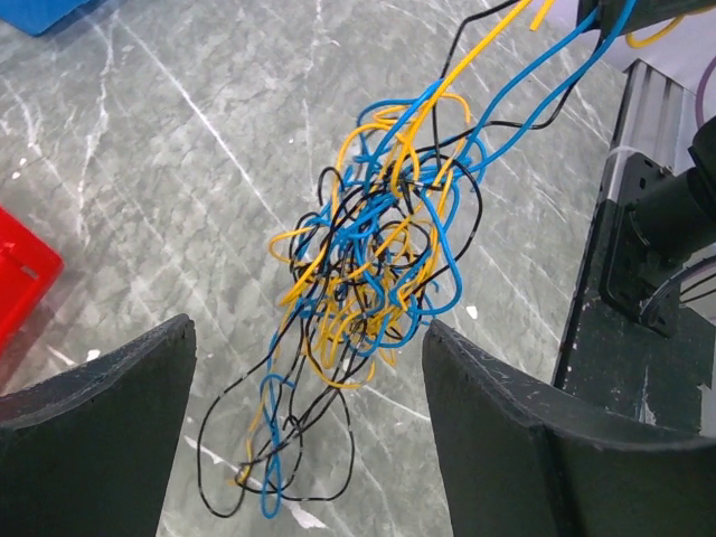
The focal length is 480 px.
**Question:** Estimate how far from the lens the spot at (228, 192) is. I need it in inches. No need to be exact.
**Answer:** 13 inches

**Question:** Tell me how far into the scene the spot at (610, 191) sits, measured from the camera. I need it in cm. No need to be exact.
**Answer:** 47 centimetres

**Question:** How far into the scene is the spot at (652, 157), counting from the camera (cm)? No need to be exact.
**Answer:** 53 centimetres

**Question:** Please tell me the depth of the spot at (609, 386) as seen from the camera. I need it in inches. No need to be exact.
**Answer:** 14 inches

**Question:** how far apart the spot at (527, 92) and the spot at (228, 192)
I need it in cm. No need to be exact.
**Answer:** 34 centimetres

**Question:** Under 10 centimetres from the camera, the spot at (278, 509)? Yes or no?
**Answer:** no

